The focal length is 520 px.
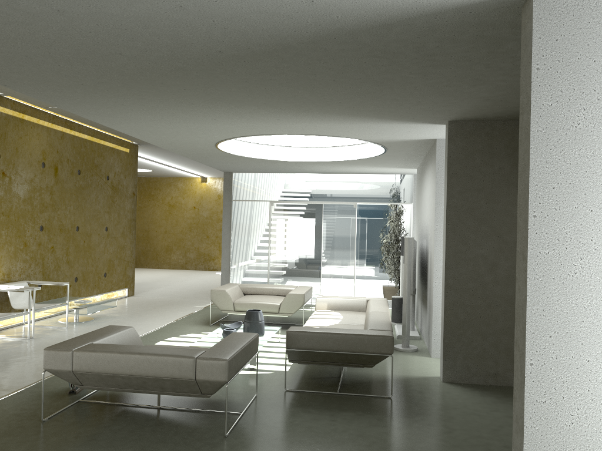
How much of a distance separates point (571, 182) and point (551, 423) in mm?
1134

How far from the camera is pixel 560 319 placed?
2.44m

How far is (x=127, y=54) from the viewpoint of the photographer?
3.56 metres

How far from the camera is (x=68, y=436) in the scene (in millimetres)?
3768

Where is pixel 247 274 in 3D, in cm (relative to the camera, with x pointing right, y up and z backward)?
(-110, -102, -1083)

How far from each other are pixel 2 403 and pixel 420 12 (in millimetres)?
4429

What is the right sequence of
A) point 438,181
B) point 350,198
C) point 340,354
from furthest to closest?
1. point 350,198
2. point 438,181
3. point 340,354

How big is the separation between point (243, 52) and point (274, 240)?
24.3ft

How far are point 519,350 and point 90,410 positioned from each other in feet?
11.3

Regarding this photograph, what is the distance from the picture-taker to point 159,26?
3.04 meters

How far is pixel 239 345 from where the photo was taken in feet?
14.0

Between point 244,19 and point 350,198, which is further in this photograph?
point 350,198

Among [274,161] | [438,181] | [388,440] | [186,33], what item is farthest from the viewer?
[274,161]

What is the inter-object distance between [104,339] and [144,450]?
1.19 m

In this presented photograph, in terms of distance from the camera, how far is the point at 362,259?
16570 millimetres

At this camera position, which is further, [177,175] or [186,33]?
[177,175]

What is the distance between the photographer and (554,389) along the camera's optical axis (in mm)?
2445

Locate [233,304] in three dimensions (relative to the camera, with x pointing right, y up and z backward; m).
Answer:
(-1.04, -1.22, -8.04)

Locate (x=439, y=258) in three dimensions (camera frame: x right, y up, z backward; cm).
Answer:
(170, -40, -641)

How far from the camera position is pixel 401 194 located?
1040 centimetres

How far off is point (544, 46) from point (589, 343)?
141cm

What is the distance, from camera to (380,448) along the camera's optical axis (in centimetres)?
369

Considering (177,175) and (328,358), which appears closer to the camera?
(328,358)
